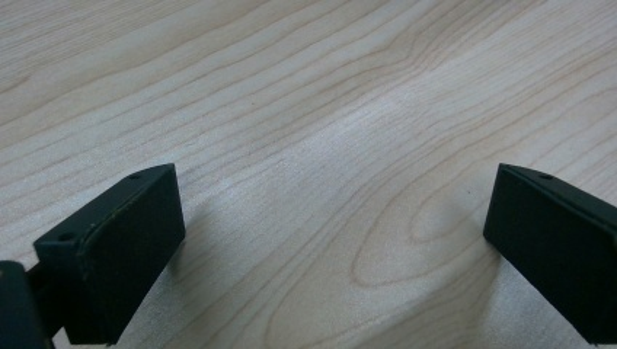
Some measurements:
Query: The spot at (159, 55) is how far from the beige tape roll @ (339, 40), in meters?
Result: Not visible
